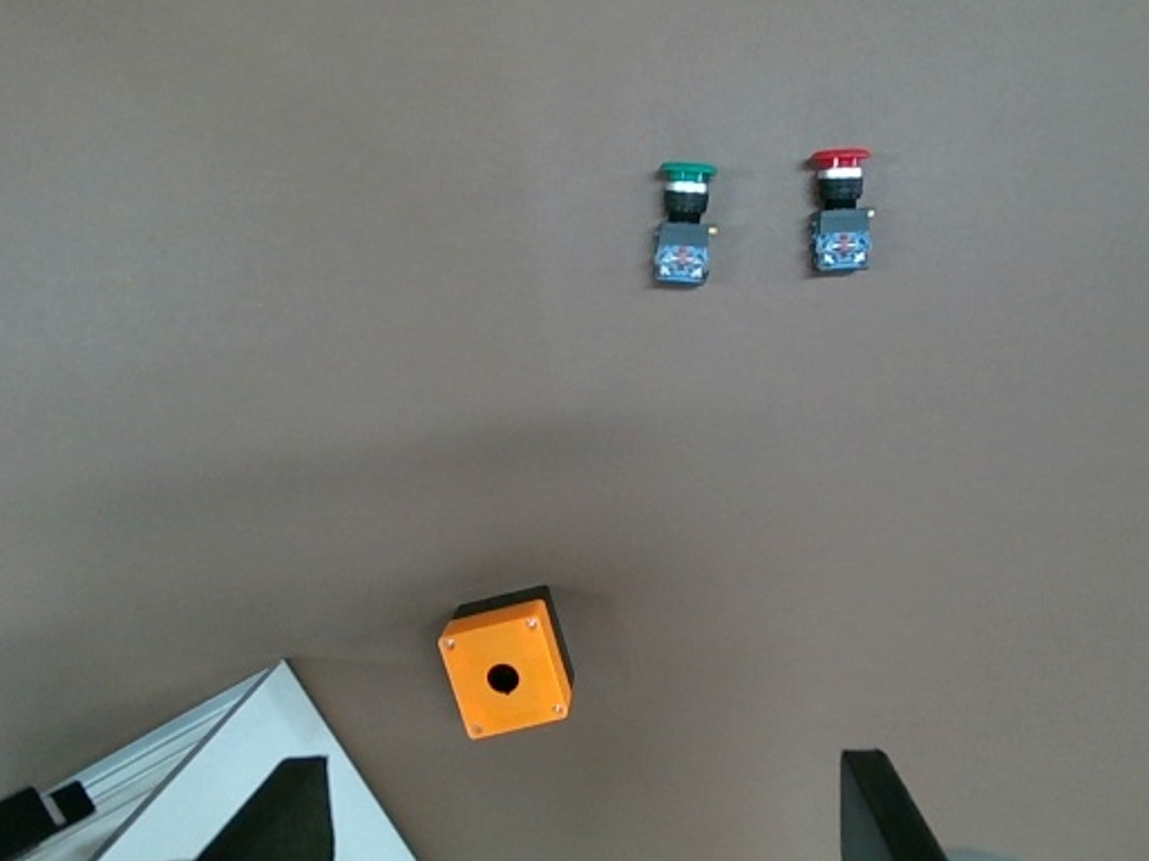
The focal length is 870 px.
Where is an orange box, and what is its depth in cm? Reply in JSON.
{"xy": [501, 645], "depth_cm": 59.1}
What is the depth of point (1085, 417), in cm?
61.9
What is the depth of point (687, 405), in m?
0.620
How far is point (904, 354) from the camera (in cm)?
61.1
